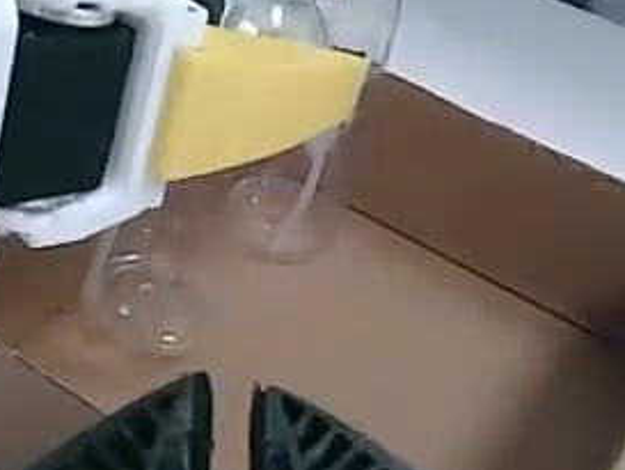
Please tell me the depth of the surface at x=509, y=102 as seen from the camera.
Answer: 42.3cm
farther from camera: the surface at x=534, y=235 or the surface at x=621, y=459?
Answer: The surface at x=534, y=235
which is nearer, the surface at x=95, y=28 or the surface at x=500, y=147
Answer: The surface at x=95, y=28
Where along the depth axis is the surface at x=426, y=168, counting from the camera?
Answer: 32.5cm
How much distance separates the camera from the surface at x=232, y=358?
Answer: 28.4cm
